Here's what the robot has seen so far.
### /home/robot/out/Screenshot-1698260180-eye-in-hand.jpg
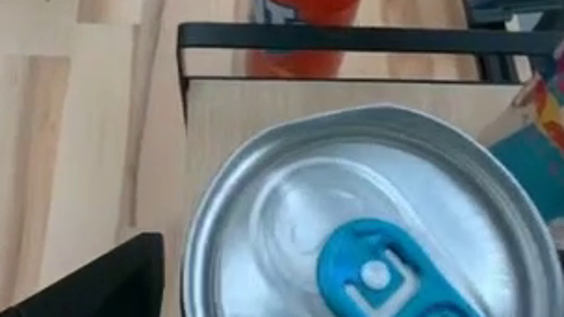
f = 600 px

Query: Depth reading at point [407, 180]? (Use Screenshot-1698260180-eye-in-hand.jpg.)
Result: about 9.0 cm
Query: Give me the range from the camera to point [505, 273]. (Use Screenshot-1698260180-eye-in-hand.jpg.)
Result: about 8.4 cm
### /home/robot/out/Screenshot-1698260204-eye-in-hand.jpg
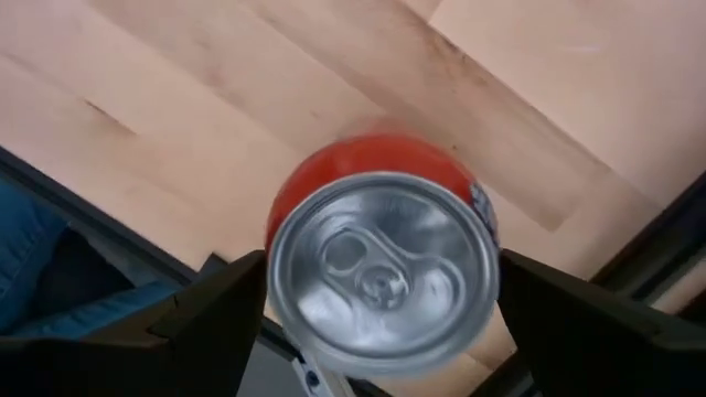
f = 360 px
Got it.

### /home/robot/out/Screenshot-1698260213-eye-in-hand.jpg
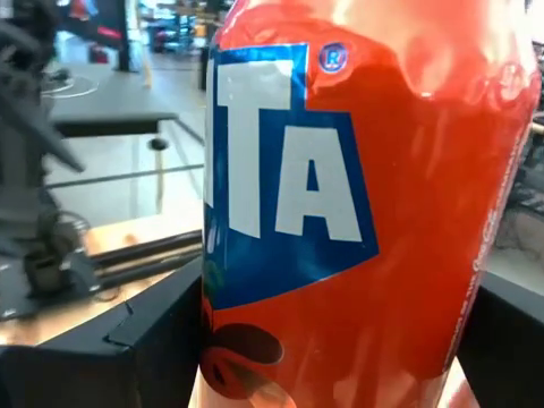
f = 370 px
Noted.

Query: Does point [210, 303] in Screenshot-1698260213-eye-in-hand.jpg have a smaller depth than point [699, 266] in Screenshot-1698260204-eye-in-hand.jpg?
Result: yes
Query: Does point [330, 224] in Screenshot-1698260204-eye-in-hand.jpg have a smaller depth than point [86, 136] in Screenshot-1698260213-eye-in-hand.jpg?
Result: yes
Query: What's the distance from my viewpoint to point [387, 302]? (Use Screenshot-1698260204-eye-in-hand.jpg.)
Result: about 9.5 cm
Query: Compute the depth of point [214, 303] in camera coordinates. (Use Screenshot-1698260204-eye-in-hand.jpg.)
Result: about 7.2 cm
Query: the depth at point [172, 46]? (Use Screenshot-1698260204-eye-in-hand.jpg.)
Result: about 18.7 cm
